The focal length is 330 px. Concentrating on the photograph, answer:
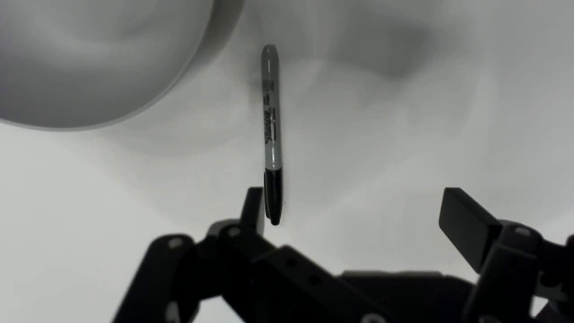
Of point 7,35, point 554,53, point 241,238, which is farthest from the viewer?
point 554,53

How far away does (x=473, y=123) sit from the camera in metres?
0.244

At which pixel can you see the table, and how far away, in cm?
(89,233), 27.8 cm

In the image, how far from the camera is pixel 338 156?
254 millimetres

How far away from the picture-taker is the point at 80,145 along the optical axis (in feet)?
0.813

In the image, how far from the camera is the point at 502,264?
90mm

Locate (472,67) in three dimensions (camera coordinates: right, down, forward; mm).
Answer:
(127, -66, 228)

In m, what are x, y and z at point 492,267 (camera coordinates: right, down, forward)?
(0.055, 0.028, 0.089)

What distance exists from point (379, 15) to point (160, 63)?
0.141m

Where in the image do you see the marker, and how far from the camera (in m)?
[271,130], 0.238 m

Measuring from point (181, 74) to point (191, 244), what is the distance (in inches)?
3.57

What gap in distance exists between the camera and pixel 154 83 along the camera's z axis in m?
0.186

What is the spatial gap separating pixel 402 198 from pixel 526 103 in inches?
4.37

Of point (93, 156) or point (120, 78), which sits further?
point (93, 156)

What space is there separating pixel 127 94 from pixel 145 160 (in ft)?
0.244

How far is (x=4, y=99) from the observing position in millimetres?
174

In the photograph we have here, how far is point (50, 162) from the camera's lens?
9.95 inches

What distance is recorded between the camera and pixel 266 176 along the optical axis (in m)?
0.255

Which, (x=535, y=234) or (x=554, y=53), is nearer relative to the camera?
(x=535, y=234)
